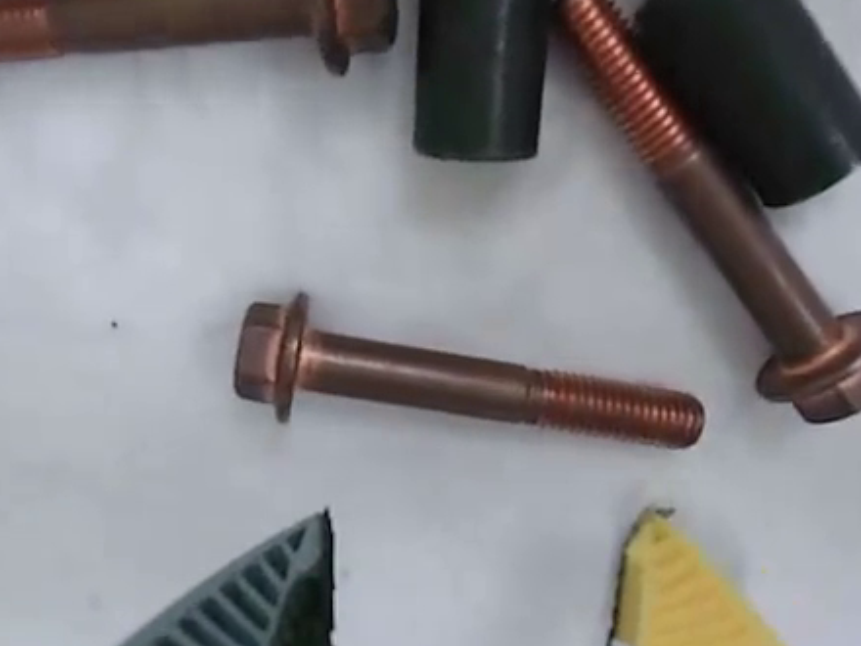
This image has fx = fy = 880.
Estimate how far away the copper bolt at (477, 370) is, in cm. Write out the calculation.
Real size: about 6.0 cm
Edges: (238, 353), (618, 380)
Size in pixels = sqrt((618 - 238)^2 + (380 - 353)^2) = 381 px
Distance from the camera = focal length * real size / size in pixels = 880 * 6.0 / 381 = 13.9 cm
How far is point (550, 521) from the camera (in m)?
0.153
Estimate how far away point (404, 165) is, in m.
0.136
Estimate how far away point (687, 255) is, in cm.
13.8
